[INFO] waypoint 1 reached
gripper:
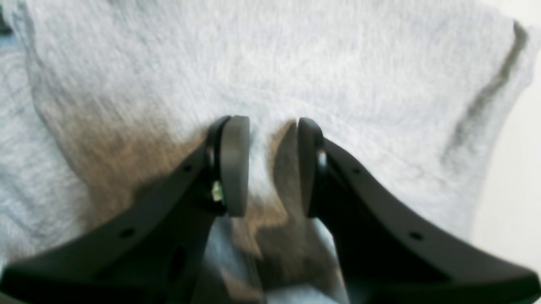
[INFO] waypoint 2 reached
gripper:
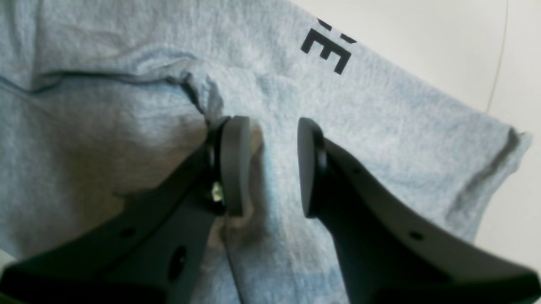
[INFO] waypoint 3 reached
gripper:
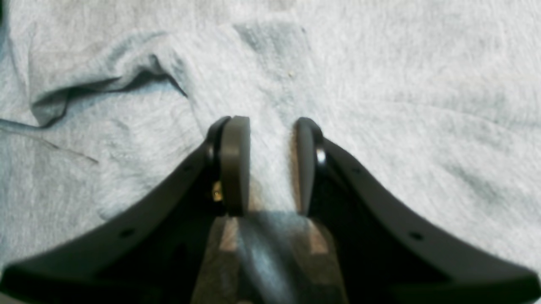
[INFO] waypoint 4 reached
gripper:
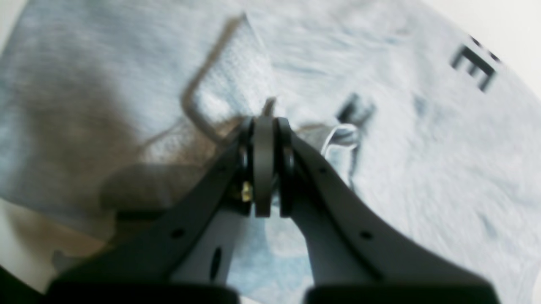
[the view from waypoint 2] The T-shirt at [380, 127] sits 18.6 centimeters from the camera.
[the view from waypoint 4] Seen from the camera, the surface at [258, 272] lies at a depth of 14.6 centimeters.
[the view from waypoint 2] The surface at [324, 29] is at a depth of 17.5 centimeters.
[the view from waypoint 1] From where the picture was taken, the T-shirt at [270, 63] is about 11.3 centimeters away.
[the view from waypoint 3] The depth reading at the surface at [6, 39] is 15.7 centimeters.
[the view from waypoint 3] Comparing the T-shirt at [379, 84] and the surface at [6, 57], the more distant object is the surface at [6, 57].
